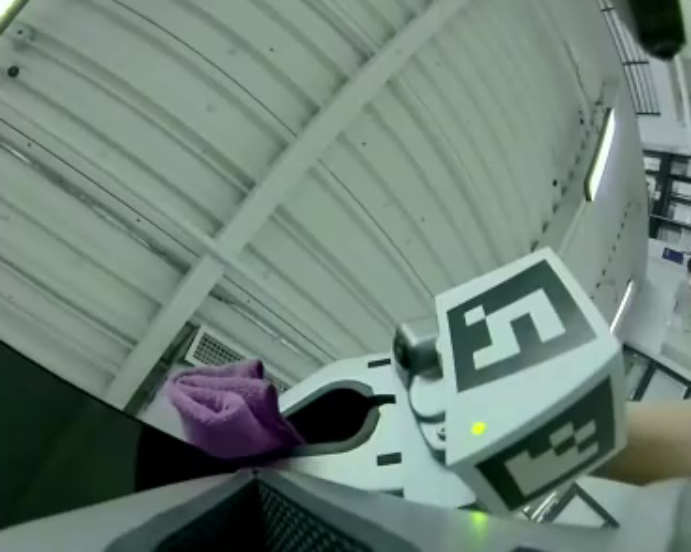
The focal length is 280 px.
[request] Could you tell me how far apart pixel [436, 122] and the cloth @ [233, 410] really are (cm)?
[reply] 188.0
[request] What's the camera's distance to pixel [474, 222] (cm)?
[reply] 193.7
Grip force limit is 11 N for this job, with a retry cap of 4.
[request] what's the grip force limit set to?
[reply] The grip force limit is 11 N.
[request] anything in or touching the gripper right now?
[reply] a purple cloth, apparently
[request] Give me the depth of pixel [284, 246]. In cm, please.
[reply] 134.3
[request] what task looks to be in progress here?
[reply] picking up or handling fabric
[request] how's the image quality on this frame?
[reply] wide-angle distortion, slightly soft, greenish tint
